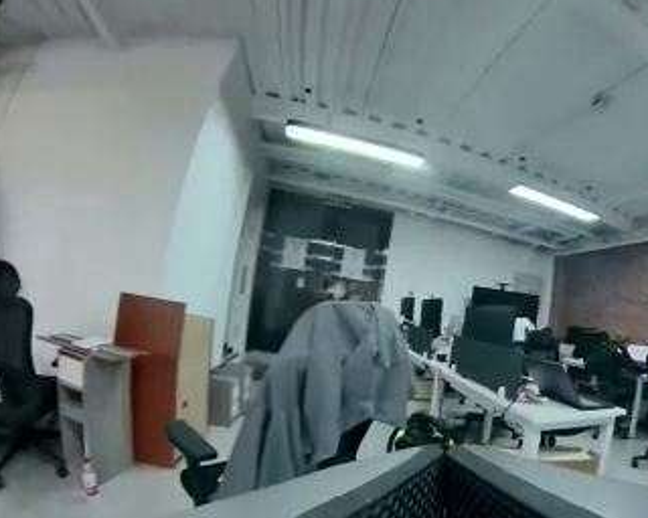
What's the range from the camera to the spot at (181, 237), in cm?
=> 221.8
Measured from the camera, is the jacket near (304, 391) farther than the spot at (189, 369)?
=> no
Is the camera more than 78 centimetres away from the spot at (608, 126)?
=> yes
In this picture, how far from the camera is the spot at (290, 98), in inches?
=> 116.0
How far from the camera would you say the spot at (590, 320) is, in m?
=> 3.419
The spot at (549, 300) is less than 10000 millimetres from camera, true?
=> yes
